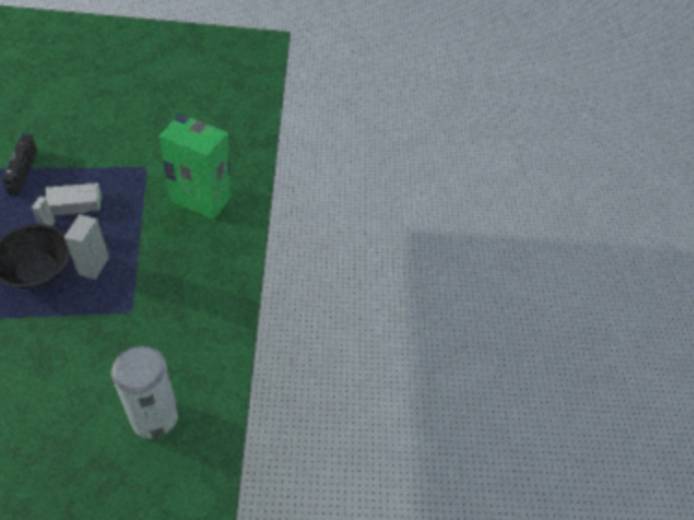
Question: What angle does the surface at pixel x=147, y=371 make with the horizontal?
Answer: 1°

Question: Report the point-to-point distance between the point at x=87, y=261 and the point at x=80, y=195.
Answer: 0.133m

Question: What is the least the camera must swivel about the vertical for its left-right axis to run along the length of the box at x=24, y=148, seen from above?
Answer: 90°

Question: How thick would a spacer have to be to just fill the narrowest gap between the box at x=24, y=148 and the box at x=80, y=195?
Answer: 0.043m

